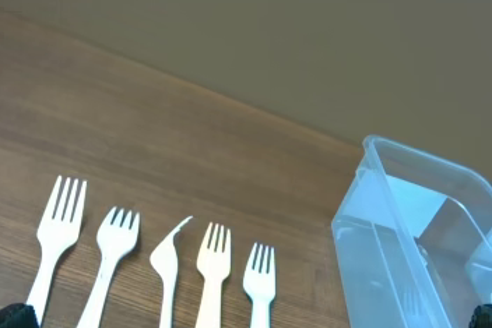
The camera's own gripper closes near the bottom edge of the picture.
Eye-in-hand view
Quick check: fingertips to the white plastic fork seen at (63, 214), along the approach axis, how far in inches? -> 8.4 inches
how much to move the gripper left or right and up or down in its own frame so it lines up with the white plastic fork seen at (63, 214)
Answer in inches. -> 5.7 inches to the left, 4.2 inches down
